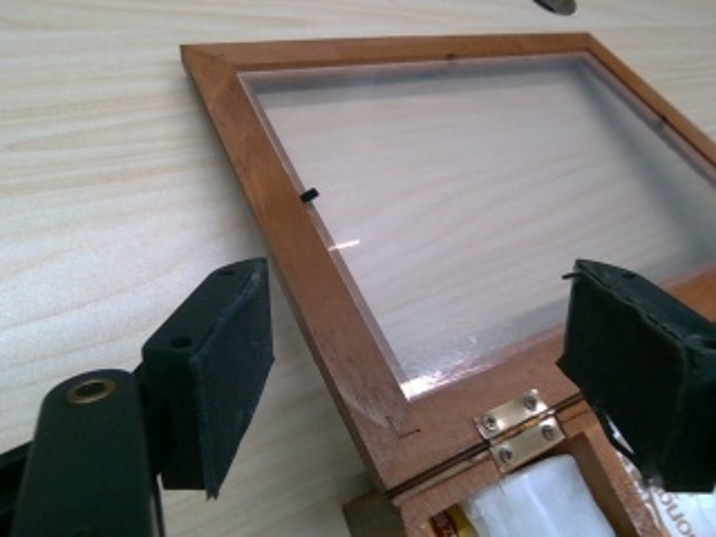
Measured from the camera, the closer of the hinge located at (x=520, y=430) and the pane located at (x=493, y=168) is the hinge.
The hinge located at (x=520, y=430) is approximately 16 mm in width.
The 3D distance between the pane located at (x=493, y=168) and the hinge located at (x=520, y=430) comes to 155 mm.
